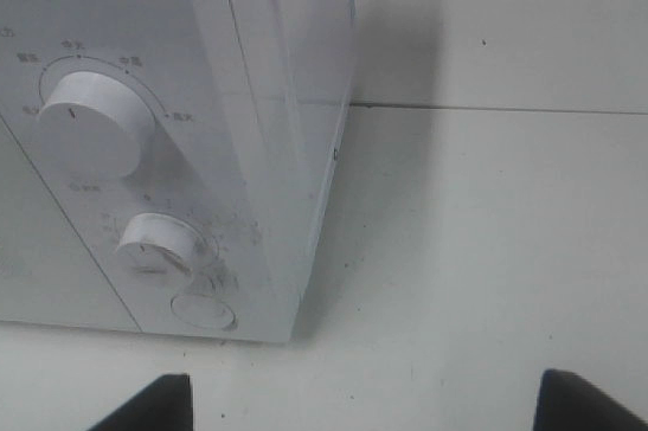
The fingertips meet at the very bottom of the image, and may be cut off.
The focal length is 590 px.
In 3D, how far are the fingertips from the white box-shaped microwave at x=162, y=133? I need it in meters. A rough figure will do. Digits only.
0.16
